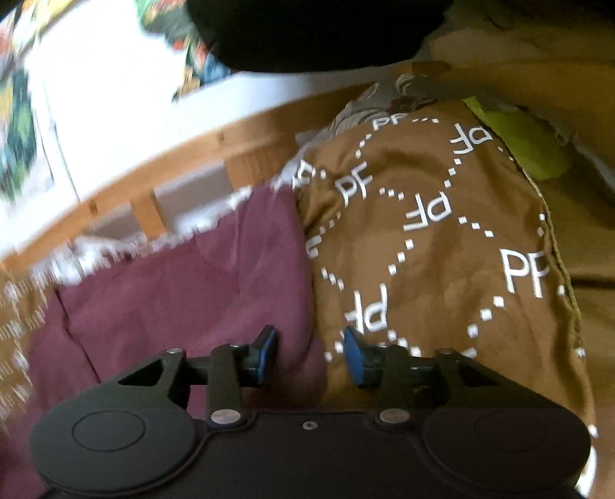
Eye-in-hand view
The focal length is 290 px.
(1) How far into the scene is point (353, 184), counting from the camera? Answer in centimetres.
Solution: 21.4
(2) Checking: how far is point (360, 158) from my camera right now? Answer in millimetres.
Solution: 204
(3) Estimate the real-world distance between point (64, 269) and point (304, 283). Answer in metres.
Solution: 0.505
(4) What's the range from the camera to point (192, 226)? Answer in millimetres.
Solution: 479
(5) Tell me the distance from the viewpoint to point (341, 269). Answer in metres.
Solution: 0.190
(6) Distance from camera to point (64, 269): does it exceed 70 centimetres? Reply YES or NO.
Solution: NO
